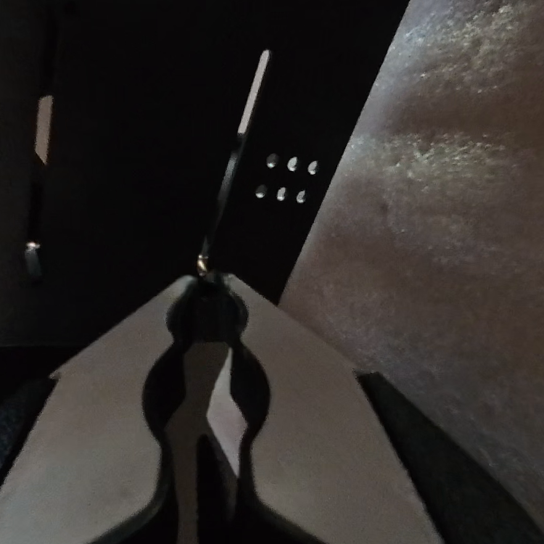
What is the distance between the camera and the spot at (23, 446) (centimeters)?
Approximately 7 cm.
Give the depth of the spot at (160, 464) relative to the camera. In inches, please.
Approximately 3 in.
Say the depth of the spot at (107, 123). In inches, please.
Approximately 5 in.
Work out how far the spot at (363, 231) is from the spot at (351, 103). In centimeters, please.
Approximately 4 cm.
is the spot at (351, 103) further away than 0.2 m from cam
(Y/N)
N.
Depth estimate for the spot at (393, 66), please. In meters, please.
Approximately 0.16 m.
